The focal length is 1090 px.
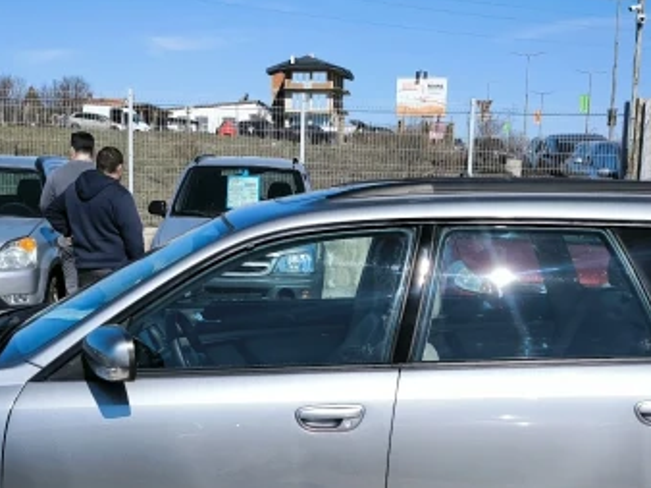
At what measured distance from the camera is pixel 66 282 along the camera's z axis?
28.4 feet

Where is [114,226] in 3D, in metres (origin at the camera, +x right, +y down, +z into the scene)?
(-1.55, -0.12, 8.09)

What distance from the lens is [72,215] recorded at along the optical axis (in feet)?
26.9

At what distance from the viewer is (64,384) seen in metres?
3.32

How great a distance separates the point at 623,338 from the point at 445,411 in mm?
630

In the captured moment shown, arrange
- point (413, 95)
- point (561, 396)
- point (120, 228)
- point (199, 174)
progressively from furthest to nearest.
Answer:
point (413, 95) > point (199, 174) > point (120, 228) > point (561, 396)

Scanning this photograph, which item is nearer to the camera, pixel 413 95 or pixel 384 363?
pixel 384 363

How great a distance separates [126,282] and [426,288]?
1.07 m

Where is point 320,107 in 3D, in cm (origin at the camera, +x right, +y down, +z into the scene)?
(-9, -240, 1973)

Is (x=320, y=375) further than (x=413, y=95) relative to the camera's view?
No

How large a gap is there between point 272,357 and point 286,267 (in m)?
0.32

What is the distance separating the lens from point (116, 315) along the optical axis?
3437 mm

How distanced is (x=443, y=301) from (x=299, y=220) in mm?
533

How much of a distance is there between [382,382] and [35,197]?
7.31 meters

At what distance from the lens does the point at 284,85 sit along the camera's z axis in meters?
59.2

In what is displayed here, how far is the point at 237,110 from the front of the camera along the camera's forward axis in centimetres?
2155

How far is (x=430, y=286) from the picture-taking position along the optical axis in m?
3.48

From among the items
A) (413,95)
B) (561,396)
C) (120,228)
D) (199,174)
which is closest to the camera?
(561,396)

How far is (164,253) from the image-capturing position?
3869 mm

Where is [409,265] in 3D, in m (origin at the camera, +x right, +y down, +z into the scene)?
(0.27, 0.07, 3.51)

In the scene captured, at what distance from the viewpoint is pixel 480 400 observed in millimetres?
3281

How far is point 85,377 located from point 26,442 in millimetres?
265

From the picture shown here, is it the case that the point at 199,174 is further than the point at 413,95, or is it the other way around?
the point at 413,95
